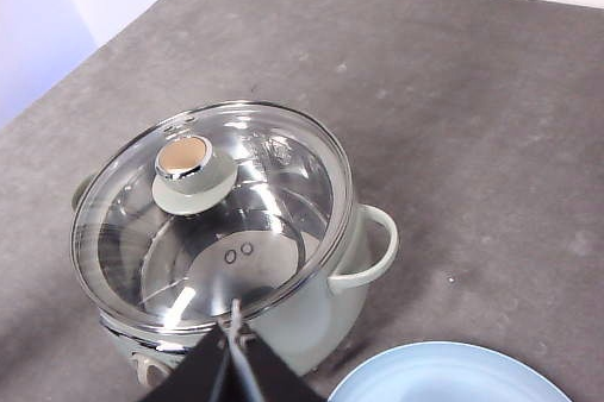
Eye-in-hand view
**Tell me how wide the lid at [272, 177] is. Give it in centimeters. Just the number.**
24

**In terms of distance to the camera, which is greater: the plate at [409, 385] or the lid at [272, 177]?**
lid

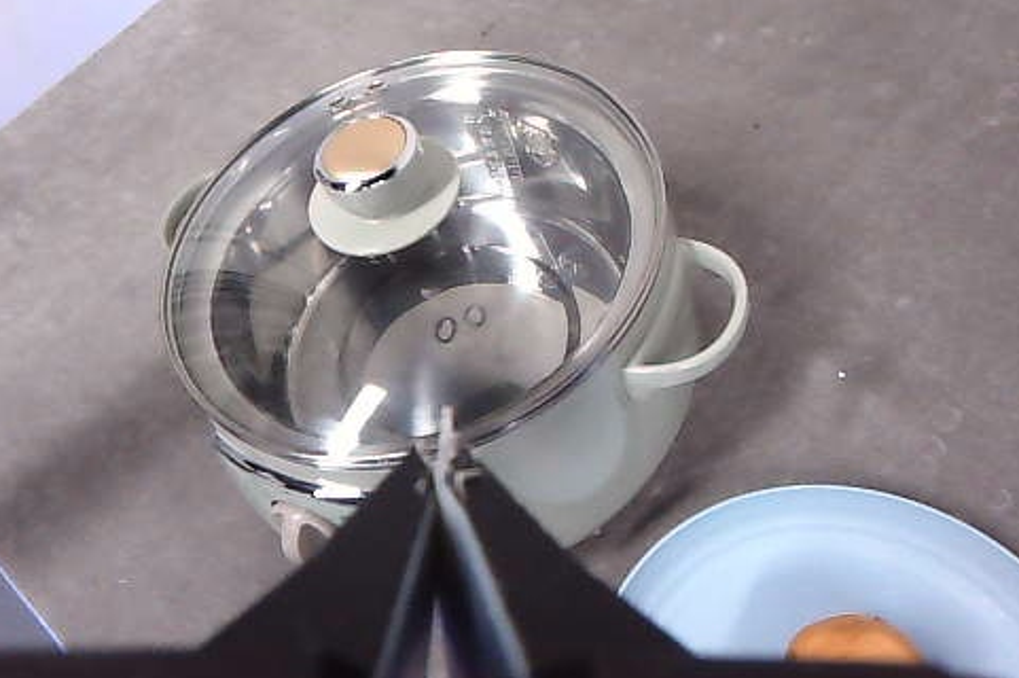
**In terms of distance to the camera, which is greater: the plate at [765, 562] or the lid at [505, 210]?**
lid

